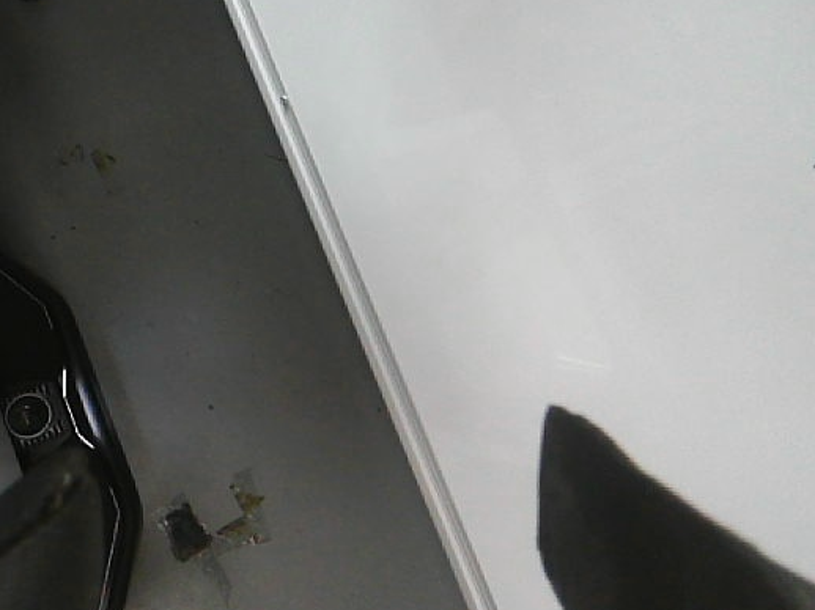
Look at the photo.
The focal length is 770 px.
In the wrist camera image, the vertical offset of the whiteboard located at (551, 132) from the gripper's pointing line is 1.7 cm up.
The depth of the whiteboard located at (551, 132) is 33.1 cm.
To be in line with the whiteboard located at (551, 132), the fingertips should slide 9.8 cm to the right.
